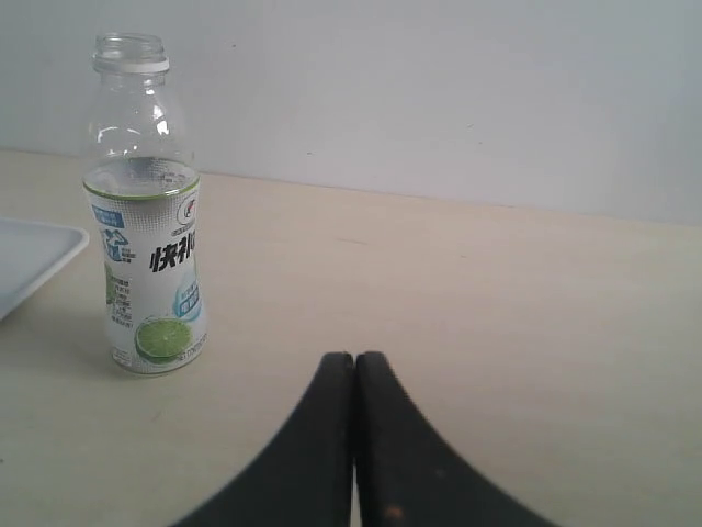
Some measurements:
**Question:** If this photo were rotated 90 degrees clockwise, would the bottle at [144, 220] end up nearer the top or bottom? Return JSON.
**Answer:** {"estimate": "top"}

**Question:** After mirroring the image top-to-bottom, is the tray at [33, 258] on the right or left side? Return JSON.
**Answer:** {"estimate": "left"}

